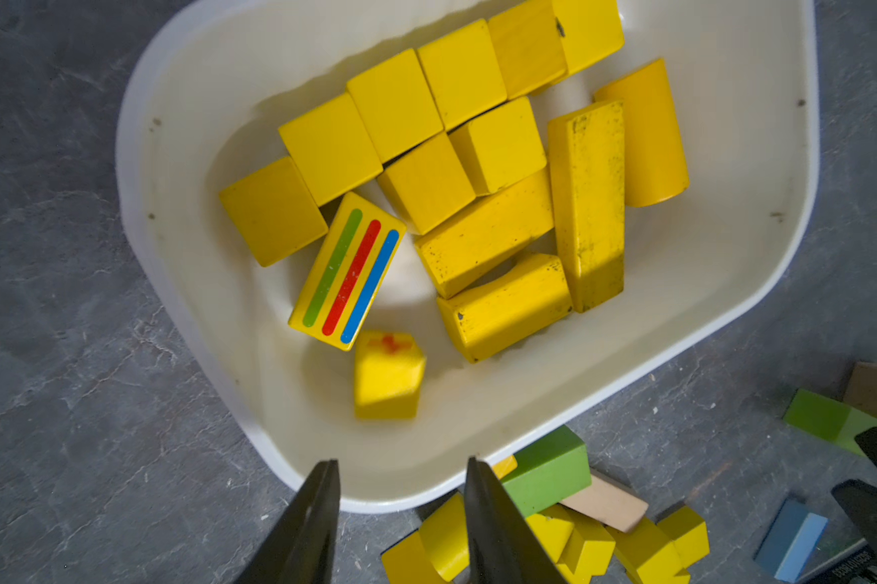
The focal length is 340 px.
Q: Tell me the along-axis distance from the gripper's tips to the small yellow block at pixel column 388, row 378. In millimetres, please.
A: about 54 mm
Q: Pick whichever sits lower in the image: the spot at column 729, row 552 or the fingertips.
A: the spot at column 729, row 552
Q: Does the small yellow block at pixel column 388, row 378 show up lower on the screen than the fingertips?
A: no
